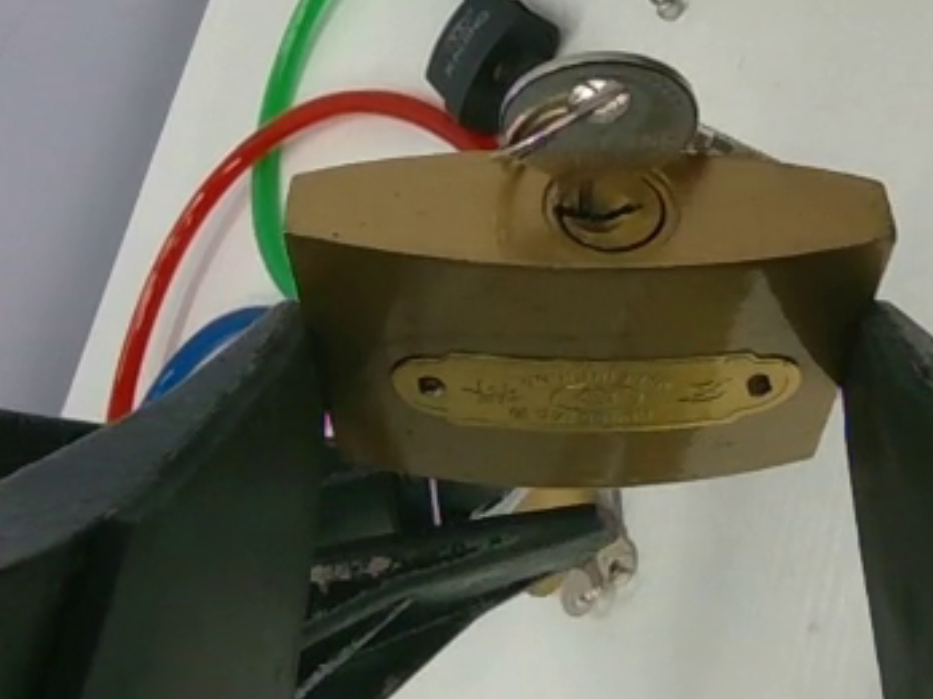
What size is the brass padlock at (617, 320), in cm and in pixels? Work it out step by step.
Physical size ≈ 6.2 cm
Edge pixels: (306, 320), (859, 320)
Size in the image = 859 - 306 = 553 px
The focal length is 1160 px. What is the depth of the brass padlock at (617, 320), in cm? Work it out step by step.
Distance = focal length × physical size / size in the image = 1160 × 6.2 / 553 = 13.0 cm
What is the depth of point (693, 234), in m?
0.123
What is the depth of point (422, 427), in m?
0.135
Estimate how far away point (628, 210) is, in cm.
12.5
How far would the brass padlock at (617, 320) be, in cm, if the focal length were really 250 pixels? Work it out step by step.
Distance = focal length × physical size / size in the image = 250 × 6.2 / 553 = 2.8 cm
